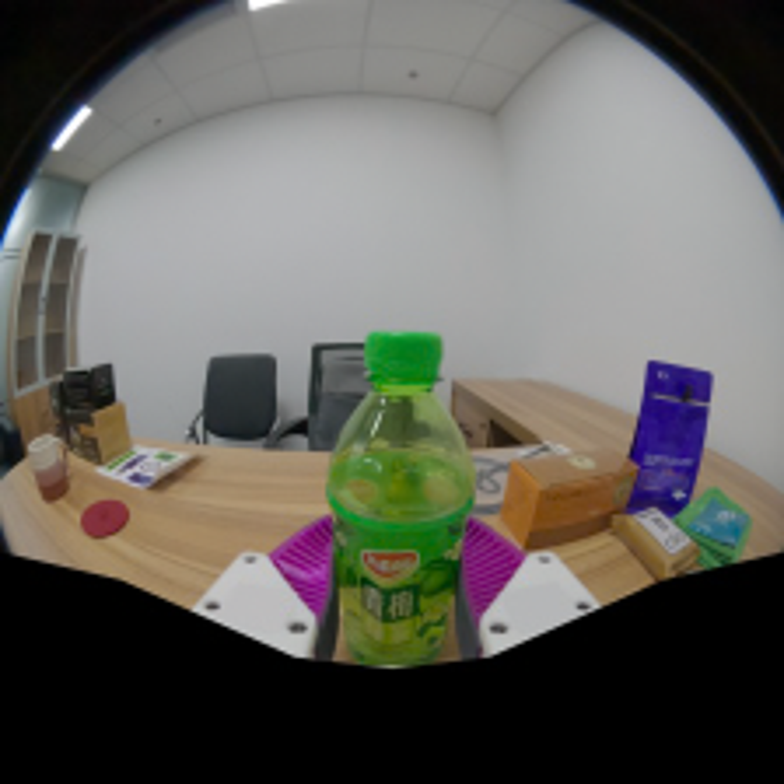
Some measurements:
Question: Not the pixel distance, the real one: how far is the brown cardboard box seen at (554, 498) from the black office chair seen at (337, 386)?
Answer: approximately 0.892 m

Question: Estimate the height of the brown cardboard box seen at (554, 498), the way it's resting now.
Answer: approximately 0.076 m

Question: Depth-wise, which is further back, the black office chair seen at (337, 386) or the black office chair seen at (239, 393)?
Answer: the black office chair seen at (239, 393)

